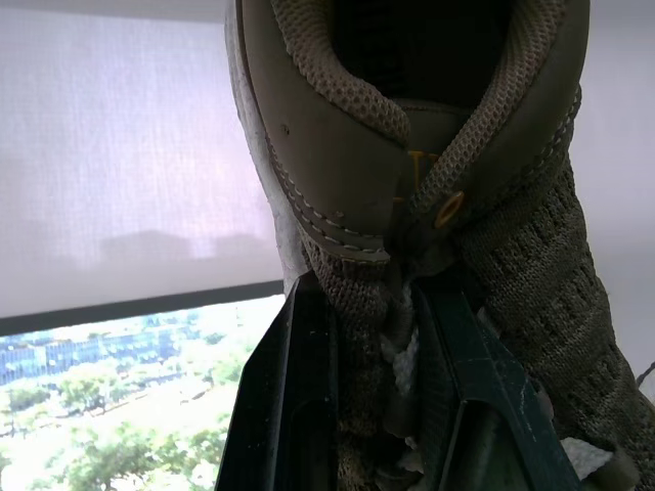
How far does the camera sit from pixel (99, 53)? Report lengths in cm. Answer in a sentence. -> Measured from the camera, pixel (99, 53) is 68.0 cm away.
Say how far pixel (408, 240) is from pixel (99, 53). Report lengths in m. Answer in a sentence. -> Taking depth into account, pixel (408, 240) and pixel (99, 53) are 0.795 m apart.
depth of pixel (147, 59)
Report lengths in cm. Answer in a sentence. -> From the viewpoint of this photo, pixel (147, 59) is 69.9 cm away.
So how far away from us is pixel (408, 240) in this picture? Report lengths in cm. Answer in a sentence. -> Relative to the camera, pixel (408, 240) sits at a depth of 7.1 cm.
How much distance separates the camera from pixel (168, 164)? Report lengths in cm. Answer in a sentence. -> Looking through the camera, pixel (168, 164) is about 71.3 cm away.
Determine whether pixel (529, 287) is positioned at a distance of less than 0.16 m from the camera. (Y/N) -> Y
